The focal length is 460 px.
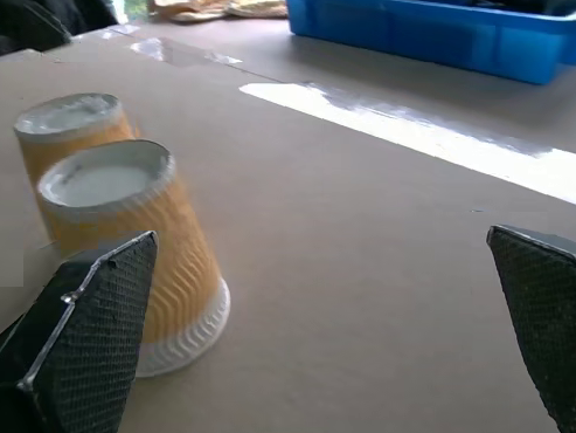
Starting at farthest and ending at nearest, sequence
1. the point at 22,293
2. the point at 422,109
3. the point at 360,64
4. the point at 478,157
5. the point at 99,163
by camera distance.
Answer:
the point at 360,64
the point at 422,109
the point at 478,157
the point at 22,293
the point at 99,163

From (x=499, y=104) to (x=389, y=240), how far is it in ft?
0.637

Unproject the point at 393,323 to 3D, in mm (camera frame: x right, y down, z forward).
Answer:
(47, 47, 210)

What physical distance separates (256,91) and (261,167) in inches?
5.65

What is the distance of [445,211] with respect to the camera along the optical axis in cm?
26.8

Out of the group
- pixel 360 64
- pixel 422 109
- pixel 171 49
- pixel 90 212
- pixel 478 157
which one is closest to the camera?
pixel 90 212

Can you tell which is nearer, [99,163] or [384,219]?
[99,163]

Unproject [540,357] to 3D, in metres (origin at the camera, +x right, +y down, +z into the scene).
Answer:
(0.044, 0.024, 0.082)

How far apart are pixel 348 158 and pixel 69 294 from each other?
10.69 inches

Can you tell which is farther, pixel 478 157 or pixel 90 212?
pixel 478 157

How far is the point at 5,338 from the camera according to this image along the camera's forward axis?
62 millimetres

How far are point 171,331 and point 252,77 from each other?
335 mm

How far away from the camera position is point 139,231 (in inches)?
6.86

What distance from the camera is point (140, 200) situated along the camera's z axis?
6.69 inches

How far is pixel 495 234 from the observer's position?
0.098m

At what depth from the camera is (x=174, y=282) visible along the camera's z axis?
192 millimetres

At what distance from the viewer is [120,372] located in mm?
80

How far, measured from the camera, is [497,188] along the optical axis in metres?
0.280

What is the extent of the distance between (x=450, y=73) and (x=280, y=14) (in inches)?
12.78

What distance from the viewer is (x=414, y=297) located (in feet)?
0.724

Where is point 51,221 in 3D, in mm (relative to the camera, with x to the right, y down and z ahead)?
(-91, 2, 176)

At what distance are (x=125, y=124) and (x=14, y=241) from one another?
0.113m
